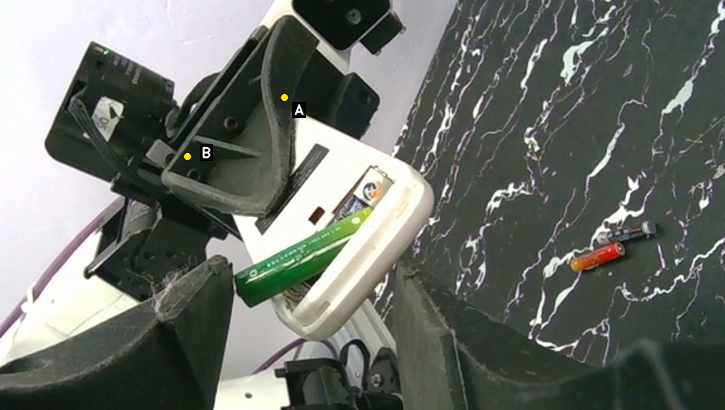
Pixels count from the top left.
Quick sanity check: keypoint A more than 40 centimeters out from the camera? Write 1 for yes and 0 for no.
0

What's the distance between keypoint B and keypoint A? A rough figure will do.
Approx. 5 centimeters.

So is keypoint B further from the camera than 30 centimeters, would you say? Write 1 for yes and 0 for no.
0

